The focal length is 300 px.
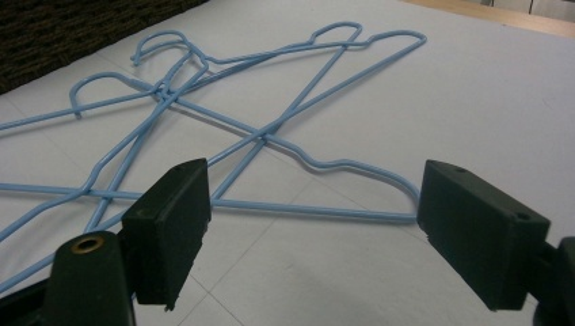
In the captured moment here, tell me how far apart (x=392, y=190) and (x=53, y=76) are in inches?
12.97

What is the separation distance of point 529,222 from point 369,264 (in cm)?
10.2

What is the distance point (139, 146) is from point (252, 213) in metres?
0.108

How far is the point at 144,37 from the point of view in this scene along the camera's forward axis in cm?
33.4

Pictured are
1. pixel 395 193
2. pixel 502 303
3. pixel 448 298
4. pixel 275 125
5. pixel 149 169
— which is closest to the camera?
pixel 502 303

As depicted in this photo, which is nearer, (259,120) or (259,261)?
(259,261)

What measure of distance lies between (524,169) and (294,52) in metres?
0.218

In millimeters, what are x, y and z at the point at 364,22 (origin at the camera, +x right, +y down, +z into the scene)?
(89, -161, 339)

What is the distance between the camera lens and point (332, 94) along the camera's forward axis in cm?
25.5

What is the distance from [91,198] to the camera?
0.192m

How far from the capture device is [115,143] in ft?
0.740

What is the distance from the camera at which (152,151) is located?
0.218 meters

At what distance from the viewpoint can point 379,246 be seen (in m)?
0.163

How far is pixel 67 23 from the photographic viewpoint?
0.940 feet

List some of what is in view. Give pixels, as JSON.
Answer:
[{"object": "hangers", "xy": [271, 136]}]

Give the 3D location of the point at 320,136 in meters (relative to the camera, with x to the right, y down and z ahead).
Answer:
(0.025, -0.019, 0.222)

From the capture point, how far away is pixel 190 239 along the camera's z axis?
0.263ft

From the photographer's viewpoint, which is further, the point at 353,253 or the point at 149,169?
the point at 149,169
